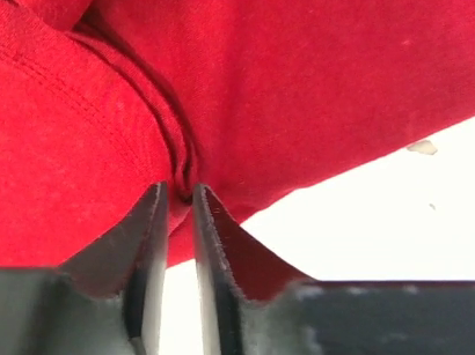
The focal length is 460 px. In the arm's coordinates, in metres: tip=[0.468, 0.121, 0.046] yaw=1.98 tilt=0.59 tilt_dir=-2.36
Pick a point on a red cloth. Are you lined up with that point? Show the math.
Red cloth: at (249, 26)
Spot straight below the gripper: (191, 173)
Gap right in the picture ≈ 0.019 m
Gap up in the picture ≈ 0.053 m
Picture right, in the arm's axes = (cos(yaw), sin(yaw)) = (cos(1.98), sin(1.98)) = (-0.398, 0.917)
Picture up, in the arm's axes = (-sin(yaw), cos(yaw)) = (-0.917, -0.398)
Move = gap right × picture right + gap up × picture up = 0.019 × (-0.398, 0.917) + 0.053 × (-0.917, -0.398) = (-0.056, -0.004) m
New position = tip + move = (0.468, 0.121) + (-0.056, -0.004) = (0.412, 0.117) m
Distance to move = √((-0.056)² + (-0.004)²) = 0.056 m
Lined up (within 0.02 m)? 0.056 ≥ 0.02, so no
